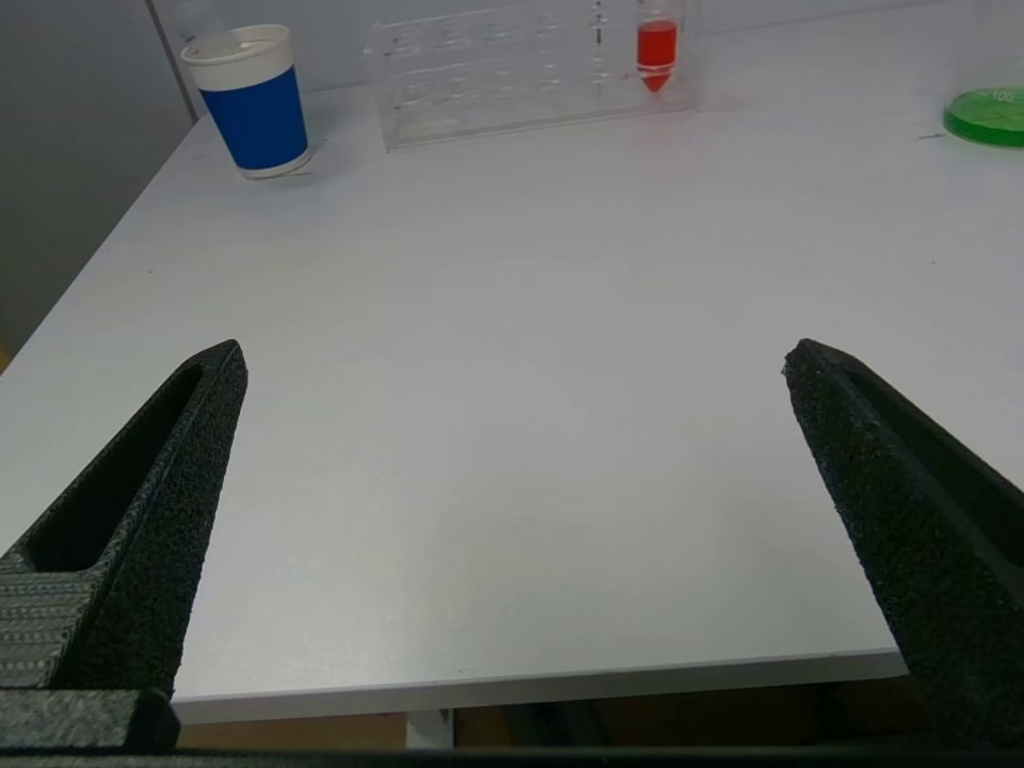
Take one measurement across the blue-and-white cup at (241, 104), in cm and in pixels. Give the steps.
Physical size ≈ 6.5 cm
Edge pixels: (210, 111), (299, 93)
Size in the image = √((299 - 210)² + (111 - 93)²) = 91 px
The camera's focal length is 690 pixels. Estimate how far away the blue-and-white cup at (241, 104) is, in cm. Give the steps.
Depth = focal length · physical size / size in the image = 690 · 6.5 / 91 = 49.3 cm
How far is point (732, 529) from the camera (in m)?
0.24
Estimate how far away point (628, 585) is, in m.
0.23
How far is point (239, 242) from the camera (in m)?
0.46
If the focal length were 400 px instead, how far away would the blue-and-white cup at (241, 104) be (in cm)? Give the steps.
Depth = focal length · physical size / size in the image = 400 · 6.5 / 91 = 28.6 cm
